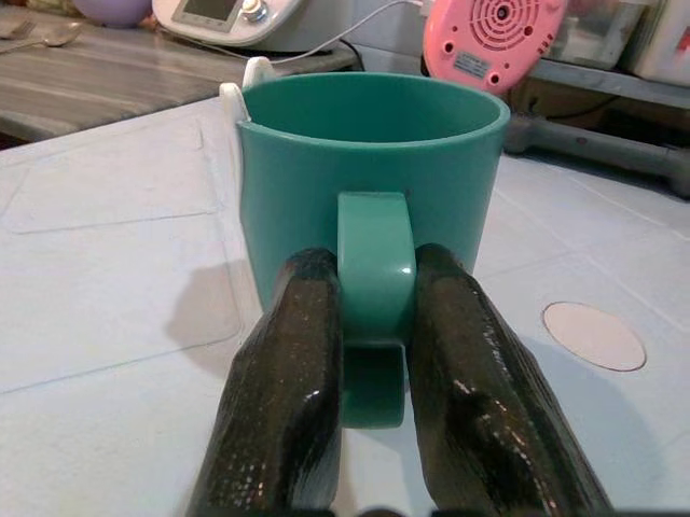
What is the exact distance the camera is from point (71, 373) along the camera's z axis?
5.87 inches

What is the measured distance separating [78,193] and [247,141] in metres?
0.201

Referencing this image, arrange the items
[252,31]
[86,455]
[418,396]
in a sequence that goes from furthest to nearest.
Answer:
[252,31] > [86,455] > [418,396]

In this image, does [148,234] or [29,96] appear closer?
[148,234]

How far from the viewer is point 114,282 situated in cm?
19.3

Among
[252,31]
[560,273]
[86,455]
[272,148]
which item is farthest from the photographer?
[252,31]

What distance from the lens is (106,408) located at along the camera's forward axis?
139 millimetres

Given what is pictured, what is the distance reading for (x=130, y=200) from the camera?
0.850 ft

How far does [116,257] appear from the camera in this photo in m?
0.209

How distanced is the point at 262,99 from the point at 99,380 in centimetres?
11.1

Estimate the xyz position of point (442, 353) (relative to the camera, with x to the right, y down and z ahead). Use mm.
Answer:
(14, 15, 64)

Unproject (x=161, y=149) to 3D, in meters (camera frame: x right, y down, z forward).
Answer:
(-0.144, -0.080, 0.337)

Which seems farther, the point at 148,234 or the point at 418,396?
the point at 148,234

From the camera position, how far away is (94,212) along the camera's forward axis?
0.242 metres

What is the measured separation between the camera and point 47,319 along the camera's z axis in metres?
0.169

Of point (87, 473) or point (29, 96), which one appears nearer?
point (87, 473)

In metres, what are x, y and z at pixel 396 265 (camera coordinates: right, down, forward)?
(0.009, 0.002, 0.081)

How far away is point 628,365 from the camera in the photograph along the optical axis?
0.196 m

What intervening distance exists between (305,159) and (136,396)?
0.103 metres

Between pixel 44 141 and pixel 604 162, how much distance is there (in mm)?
484

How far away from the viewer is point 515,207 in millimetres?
337

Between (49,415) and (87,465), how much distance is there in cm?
2.4

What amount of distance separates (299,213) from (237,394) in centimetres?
5.6
